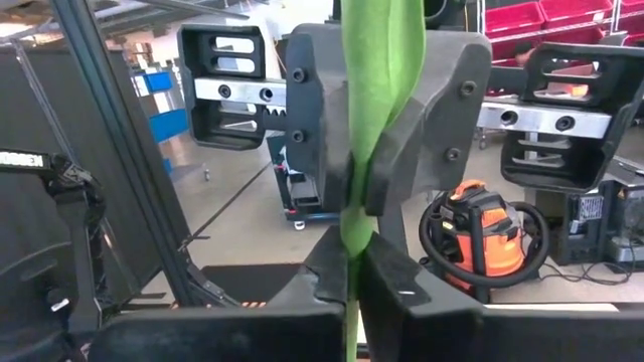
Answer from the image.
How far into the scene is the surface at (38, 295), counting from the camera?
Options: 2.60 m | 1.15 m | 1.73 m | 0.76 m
1.15 m
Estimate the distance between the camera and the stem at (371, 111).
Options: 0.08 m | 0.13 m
0.08 m
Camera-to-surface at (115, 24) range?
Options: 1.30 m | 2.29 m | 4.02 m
4.02 m
